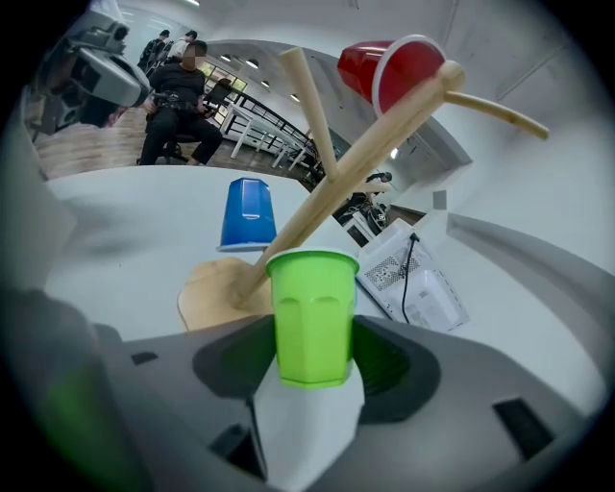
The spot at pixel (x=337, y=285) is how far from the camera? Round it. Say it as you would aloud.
ten centimetres
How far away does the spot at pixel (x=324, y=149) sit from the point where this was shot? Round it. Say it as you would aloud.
seven centimetres
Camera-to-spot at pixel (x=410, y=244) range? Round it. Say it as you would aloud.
thirty-seven centimetres
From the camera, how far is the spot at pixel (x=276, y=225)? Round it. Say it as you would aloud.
forty centimetres
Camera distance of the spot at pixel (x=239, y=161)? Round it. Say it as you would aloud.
two hundred sixteen centimetres
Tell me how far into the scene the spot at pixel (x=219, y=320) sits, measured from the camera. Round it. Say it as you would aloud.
sixteen centimetres
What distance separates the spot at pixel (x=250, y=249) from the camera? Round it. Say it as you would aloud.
fourteen centimetres
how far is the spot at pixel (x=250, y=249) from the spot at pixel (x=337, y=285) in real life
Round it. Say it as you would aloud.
nine centimetres
